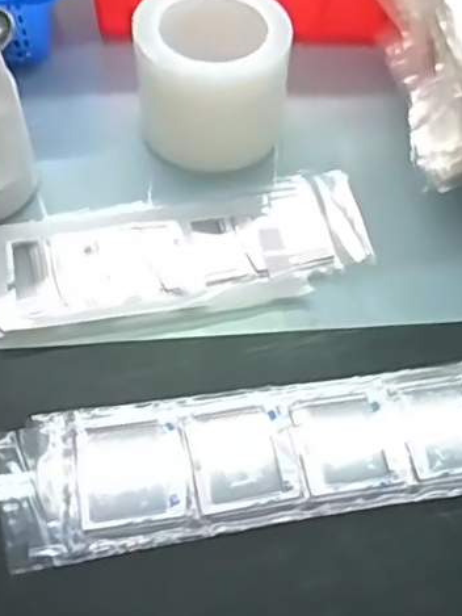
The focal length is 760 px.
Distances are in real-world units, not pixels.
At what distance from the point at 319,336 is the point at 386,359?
47 mm

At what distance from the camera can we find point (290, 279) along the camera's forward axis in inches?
20.77

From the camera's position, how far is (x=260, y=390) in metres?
0.475

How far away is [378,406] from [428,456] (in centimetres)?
4.3

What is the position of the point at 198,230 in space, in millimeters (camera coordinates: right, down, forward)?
(-23, -55, 551)

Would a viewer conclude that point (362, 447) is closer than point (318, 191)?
Yes

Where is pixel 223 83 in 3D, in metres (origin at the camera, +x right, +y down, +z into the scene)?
(-0.005, -0.156, 0.546)

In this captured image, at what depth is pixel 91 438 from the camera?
1.483ft

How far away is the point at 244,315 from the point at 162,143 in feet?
0.536

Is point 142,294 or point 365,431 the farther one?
point 142,294

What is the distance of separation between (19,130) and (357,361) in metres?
0.278

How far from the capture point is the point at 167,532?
1.383 feet

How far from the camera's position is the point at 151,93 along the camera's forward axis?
0.560 metres

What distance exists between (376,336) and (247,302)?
9.0 centimetres

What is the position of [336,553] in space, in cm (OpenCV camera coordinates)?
(6.2, 14.3, 43.4)

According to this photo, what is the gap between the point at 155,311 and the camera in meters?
0.510

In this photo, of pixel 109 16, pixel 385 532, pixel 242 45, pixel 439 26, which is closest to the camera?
pixel 385 532

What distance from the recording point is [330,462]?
44.7 cm

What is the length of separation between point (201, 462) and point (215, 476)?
0.46 inches

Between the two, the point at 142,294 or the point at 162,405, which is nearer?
the point at 162,405

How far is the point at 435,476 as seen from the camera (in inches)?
17.55

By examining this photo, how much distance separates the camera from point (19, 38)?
24.27 inches

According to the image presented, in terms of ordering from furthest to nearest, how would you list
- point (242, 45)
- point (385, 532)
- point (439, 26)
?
point (242, 45)
point (439, 26)
point (385, 532)
